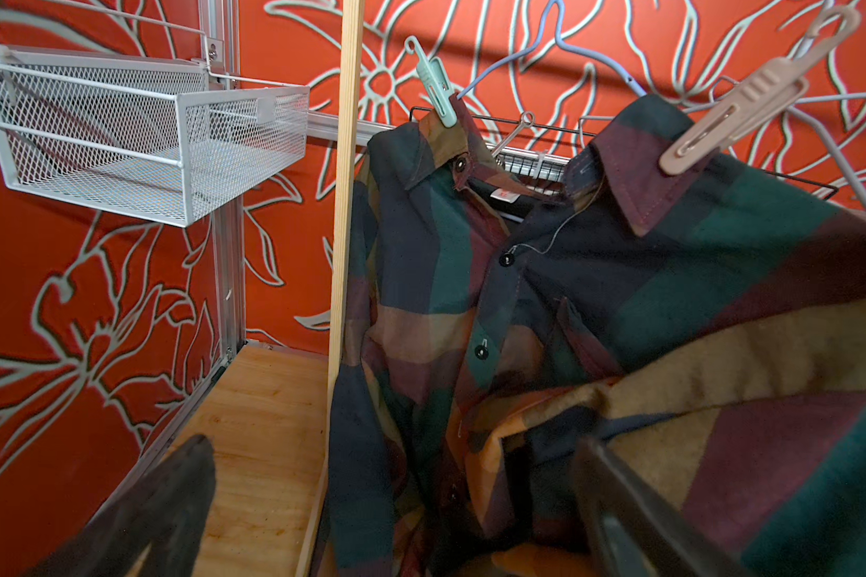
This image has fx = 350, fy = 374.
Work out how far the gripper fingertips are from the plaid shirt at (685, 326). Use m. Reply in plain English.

Looks like 0.166 m.

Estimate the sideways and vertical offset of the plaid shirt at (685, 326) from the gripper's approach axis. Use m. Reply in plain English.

The gripper should go 0.144 m right and 0.022 m down.

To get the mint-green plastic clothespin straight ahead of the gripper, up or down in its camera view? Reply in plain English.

The gripper should go up.

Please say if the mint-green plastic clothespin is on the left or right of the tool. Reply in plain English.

Right, I think.

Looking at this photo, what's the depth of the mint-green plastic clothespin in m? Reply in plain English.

Close to 0.309 m.

